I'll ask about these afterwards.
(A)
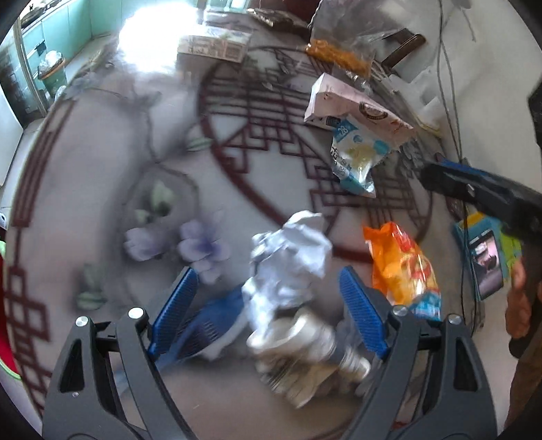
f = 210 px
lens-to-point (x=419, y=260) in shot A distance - 0.171 metres
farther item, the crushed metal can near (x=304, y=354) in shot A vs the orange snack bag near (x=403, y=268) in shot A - the orange snack bag
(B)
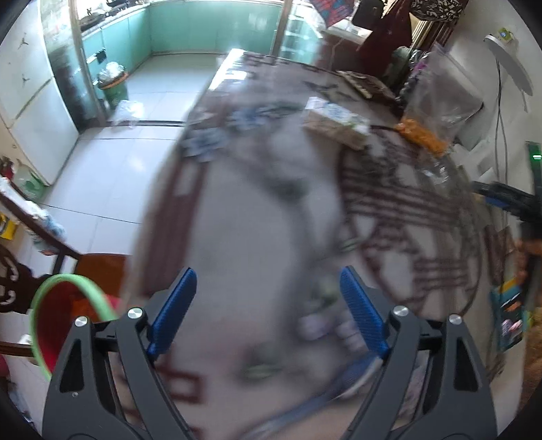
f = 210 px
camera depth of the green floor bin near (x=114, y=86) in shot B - 1.049 metres
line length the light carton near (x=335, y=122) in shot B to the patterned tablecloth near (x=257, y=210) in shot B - 0.195 metres
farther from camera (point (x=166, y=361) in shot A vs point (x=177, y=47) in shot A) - point (x=177, y=47) in shot A
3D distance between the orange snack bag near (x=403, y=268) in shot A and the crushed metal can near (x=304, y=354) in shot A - 0.125 metres
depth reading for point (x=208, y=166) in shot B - 0.260 metres
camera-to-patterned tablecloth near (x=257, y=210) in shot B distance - 0.247 metres
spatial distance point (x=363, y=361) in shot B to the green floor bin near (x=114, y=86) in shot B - 1.975 metres
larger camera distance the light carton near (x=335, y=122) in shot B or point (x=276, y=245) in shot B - the light carton near (x=335, y=122) in shot B
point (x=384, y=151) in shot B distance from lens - 0.354 metres
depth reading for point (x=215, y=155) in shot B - 0.269 metres
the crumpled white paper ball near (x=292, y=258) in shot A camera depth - 0.134 metres
